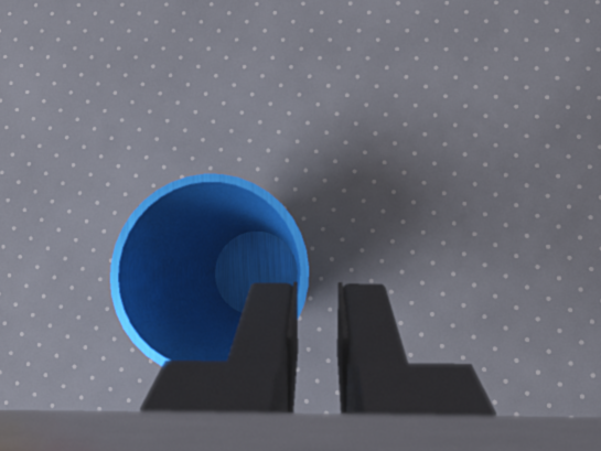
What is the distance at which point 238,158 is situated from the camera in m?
0.290

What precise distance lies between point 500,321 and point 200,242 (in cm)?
16.2

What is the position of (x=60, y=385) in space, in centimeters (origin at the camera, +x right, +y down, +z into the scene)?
(-13.5, 9.0, 28.9)

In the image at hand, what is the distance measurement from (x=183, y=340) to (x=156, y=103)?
154mm

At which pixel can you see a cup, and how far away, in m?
[201,264], 0.263 m

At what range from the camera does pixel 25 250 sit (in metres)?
0.298

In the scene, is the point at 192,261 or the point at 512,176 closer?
the point at 192,261

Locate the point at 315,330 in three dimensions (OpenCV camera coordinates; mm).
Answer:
(8, 57, 277)

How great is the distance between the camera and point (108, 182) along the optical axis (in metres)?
0.297

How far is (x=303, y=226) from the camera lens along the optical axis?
28.3 cm

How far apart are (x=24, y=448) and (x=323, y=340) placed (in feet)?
0.699

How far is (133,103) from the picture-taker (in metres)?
0.300

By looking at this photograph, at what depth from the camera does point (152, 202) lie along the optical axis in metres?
0.191

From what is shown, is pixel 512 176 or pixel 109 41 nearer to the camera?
pixel 512 176

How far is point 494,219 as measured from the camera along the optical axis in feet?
0.895

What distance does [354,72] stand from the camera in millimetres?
288

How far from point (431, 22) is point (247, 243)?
16.3 cm
